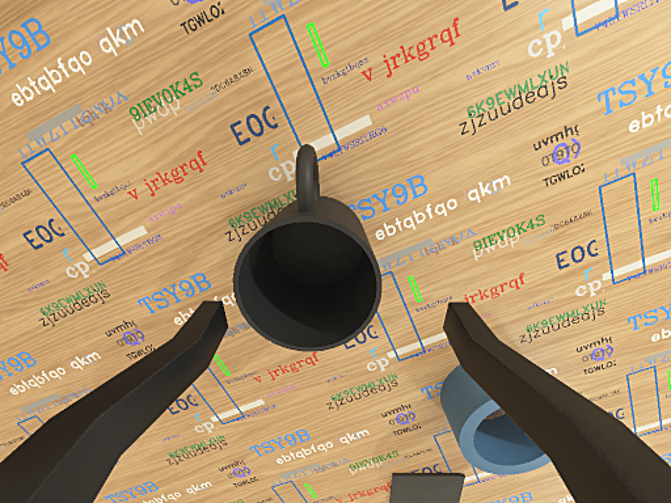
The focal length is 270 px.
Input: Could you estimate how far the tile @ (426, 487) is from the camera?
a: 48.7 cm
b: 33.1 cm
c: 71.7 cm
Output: b: 33.1 cm
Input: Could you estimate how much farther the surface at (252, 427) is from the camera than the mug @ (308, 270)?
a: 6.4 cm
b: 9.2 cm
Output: a: 6.4 cm
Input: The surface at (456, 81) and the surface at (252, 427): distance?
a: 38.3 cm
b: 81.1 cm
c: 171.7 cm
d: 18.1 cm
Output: a: 38.3 cm
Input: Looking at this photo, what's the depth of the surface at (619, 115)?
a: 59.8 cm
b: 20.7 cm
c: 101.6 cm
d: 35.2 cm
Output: b: 20.7 cm
